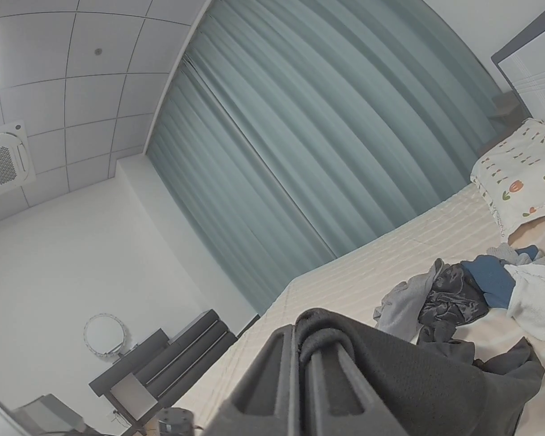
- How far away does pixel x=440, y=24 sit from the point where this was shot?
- 89 cm
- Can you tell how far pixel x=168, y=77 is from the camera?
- 225 cm
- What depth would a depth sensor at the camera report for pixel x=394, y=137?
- 135 cm
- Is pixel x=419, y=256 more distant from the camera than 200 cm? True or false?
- false
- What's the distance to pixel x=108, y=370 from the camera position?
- 183 cm
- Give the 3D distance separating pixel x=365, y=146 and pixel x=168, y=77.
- 227 cm
